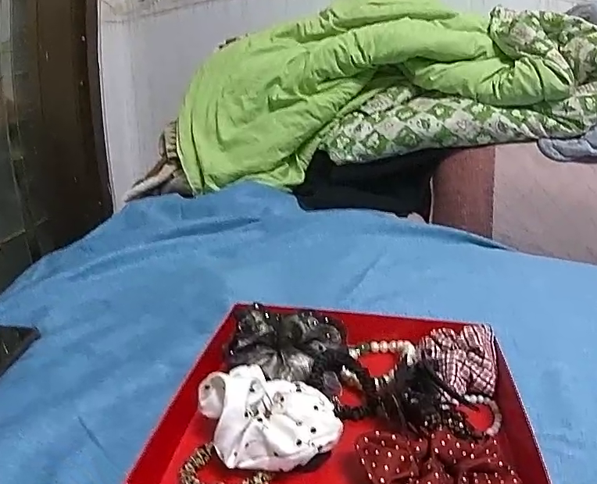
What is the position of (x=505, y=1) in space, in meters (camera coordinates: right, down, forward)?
(0.416, -0.551, 0.886)

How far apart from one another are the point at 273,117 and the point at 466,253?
409 millimetres

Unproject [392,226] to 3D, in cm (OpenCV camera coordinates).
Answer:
(14.4, -2.6, 73.8)

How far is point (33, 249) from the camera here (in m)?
1.02

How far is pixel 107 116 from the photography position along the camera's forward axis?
1.20 m

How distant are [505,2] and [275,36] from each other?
48.7cm

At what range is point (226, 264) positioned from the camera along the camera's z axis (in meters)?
0.61

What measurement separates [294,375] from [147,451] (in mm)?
125

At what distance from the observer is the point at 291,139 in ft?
2.73

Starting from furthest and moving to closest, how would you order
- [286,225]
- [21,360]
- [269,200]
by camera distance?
[269,200]
[286,225]
[21,360]

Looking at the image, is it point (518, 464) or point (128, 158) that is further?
point (128, 158)

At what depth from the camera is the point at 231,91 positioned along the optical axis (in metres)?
0.88

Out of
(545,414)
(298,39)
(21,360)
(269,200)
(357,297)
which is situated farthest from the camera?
(298,39)

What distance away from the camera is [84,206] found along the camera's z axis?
46.22 inches

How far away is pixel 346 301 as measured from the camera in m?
0.51

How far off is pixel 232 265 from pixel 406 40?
0.50 m

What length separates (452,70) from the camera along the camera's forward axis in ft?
2.53

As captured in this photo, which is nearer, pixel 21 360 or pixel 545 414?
pixel 545 414

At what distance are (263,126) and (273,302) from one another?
432 millimetres

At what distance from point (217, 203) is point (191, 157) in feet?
0.49

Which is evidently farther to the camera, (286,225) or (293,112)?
(293,112)

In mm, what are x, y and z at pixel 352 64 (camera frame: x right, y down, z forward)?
(86, -319, 808)

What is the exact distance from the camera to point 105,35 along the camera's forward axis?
1133 mm
